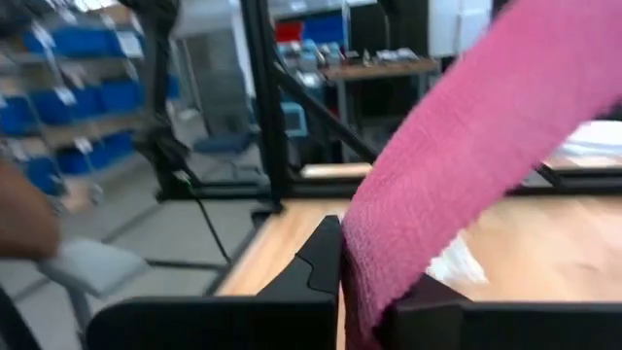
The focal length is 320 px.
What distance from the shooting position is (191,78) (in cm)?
307.0

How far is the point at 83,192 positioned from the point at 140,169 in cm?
100.1

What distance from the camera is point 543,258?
0.35 m

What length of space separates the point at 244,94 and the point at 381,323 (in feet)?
9.65

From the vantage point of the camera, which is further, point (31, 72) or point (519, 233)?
point (31, 72)

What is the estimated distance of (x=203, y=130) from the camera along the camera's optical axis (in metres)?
3.08

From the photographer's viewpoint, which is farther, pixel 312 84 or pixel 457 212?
pixel 312 84

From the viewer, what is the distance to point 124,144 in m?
3.57

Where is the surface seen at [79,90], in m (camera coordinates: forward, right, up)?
(2.915, -2.181, 0.805)

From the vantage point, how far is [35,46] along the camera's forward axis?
2.53 meters

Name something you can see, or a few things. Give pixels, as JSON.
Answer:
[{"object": "wide pink band", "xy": [466, 165]}]

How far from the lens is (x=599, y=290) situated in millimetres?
299

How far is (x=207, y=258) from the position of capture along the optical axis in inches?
76.25

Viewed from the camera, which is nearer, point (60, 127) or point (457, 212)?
point (457, 212)

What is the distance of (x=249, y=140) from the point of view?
9.073ft

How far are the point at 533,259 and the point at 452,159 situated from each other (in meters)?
0.36

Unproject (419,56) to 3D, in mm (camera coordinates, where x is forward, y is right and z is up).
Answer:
(2121, 722, 812)

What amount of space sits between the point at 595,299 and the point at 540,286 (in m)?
0.04
